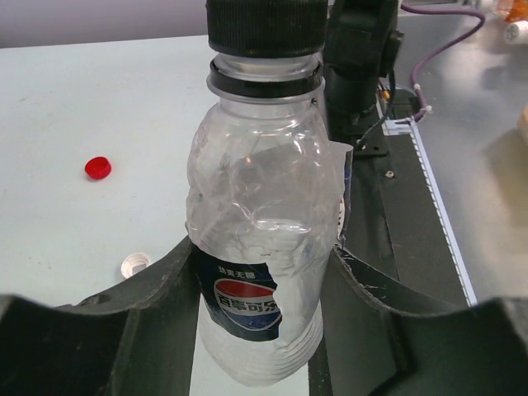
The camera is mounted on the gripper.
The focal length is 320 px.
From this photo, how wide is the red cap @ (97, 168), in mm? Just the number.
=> 30
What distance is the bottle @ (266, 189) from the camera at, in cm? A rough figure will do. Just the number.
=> 9
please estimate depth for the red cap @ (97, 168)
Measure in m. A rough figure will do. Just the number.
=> 0.43
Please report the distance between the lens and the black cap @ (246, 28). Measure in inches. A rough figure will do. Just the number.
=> 3
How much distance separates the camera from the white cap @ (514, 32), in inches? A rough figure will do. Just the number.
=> 19
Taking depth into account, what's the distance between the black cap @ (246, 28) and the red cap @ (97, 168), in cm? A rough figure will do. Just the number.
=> 41
